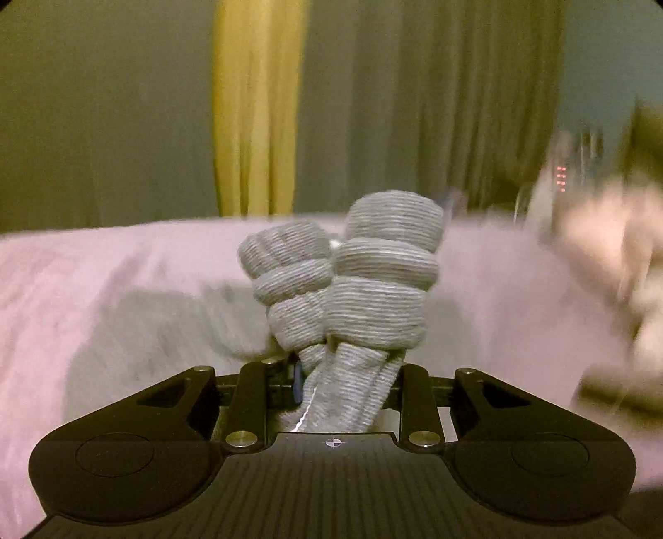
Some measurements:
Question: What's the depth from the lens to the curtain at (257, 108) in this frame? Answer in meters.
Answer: 0.972 meters, roughly.

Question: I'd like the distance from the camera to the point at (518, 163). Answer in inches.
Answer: 54.0 inches from the camera.

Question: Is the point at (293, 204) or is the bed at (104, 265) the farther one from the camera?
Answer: The point at (293, 204) is farther.

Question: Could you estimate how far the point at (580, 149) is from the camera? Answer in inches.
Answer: About 42.1 inches.

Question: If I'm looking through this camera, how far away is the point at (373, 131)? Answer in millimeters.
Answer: Approximately 1122 millimeters.

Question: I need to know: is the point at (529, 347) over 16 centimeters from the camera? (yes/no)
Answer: Yes.

